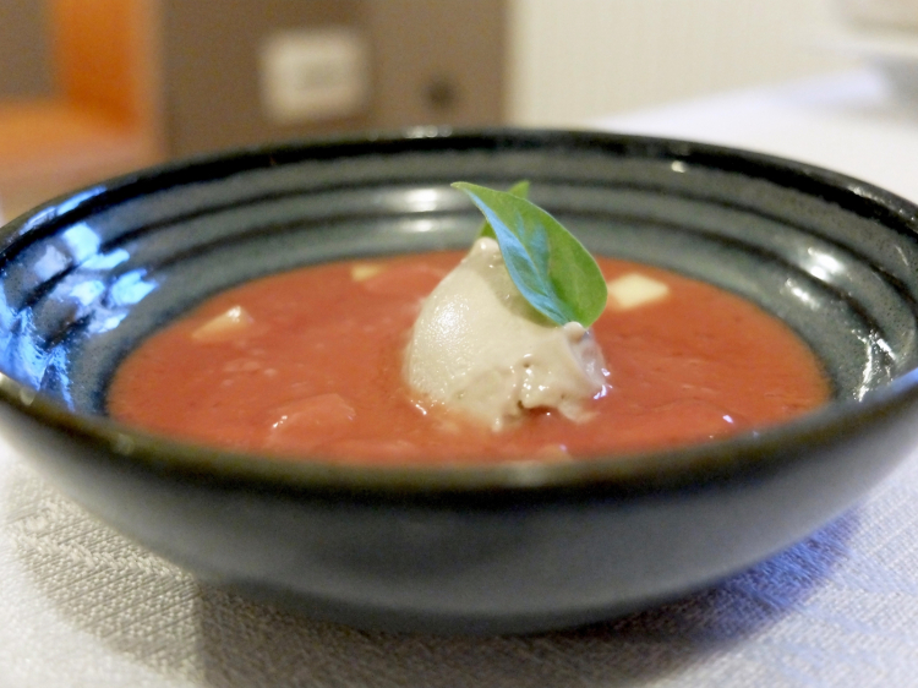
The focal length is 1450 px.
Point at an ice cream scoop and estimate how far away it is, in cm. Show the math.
Position in the image: (498, 348)
Opposite edges: (422, 311), (599, 394)
Apparent span = sqrt((599 - 422)^2 + (394 - 311)^2) = 195 px
Physical span ≈ 3.7 cm
Depth = focal length * physical span / apparent span = 1450 * 3.7 / 195 = 27.5 cm
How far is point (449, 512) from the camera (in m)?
0.19
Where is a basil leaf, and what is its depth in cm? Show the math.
Position in the image: (542, 257)
Opposite edges: (463, 181), (596, 317)
Apparent span = sqrt((596 - 463)^2 + (317 - 181)^2) = 190 px
Physical span ≈ 3.5 cm
Depth = focal length * physical span / apparent span = 1450 * 3.5 / 190 = 26.7 cm
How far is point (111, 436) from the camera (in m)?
0.20
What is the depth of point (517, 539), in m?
0.19
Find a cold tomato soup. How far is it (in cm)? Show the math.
Position in the image: (367, 409)
Opposite edges: (118, 370), (823, 375)
Apparent span = sqrt((823 - 118)^2 + (375 - 370)^2) = 705 px
Physical span ≈ 13.6 cm
Depth = focal length * physical span / apparent span = 1450 * 13.6 / 705 = 28.0 cm
